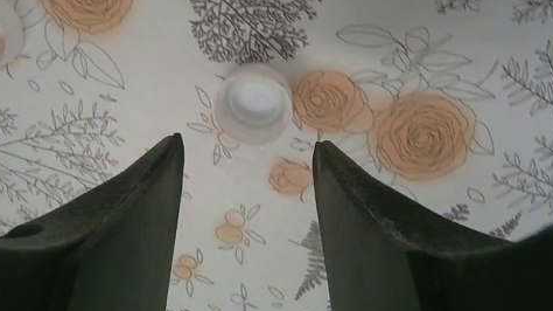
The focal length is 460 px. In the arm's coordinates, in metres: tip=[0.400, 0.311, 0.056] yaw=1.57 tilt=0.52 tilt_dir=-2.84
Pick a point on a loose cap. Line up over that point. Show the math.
Loose cap: at (252, 103)
Going straight down, the gripper lands at: (262, 109)
Error right in the picture ≈ -0.004 m
Error up in the picture ≈ 0.002 m
Picture right, in the arm's axes = (cos(yaw), sin(yaw)) = (cos(1.57), sin(1.57)) = (0.001, 1.000)
Picture up, in the arm's axes = (-sin(yaw), cos(yaw)) = (-1.000, 0.001)
Move = error right × picture right + error up × picture up = -0.004 × (0.001, 1.000) + 0.002 × (-1.000, 0.001) = (-0.002, -0.004) m
New position = tip + move = (0.400, 0.311) + (-0.002, -0.004) = (0.398, 0.307) m
Distance to move = √((-0.002)² + (-0.004)²) = 0.004 m
Lined up before moving (within 0.02 m)? 0.004 < 0.02, so yes
